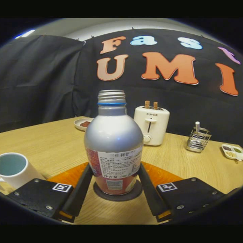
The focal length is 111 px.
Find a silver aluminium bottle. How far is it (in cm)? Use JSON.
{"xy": [113, 141], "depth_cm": 9.6}
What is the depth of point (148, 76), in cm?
66.8
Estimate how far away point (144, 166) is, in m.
0.133
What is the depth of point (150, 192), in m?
0.081
